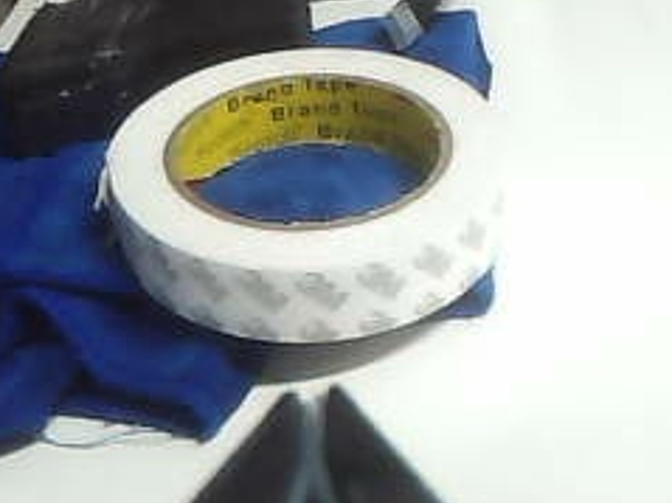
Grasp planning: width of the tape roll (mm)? about 106 millimetres
